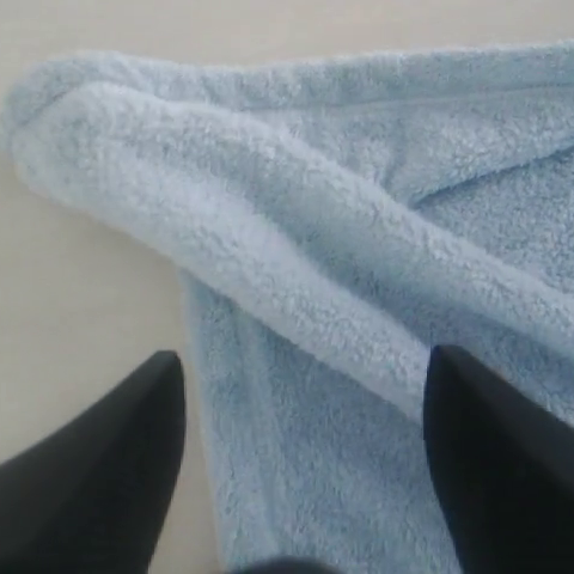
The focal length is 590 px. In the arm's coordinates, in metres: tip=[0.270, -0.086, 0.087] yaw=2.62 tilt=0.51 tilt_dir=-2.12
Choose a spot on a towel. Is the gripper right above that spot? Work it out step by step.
Towel: at (356, 212)
Spot straight below the gripper: (306, 389)
Gap right in the image ≈ 0.018 m
Gap up in the image ≈ 0.061 m
Image right, in the arm's axes = (cos(yaw), sin(yaw)) = (cos(2.62), sin(2.62)) = (-0.867, 0.498)
Image up, in the arm's axes = (-sin(yaw), cos(yaw)) = (-0.498, -0.867)
Move = gap right × image right + gap up × image up = 0.018 × (-0.867, 0.498) + 0.061 × (-0.498, -0.867) = (-0.046, -0.044) m
Goal = tip + move = (0.270, -0.086) + (-0.046, -0.044) = (0.224, -0.130) m
Length of the move = √((-0.046)² + (-0.044)²) = 0.064 m
Lined up (within 0.02 m)? 0.064 ≥ 0.02, so no
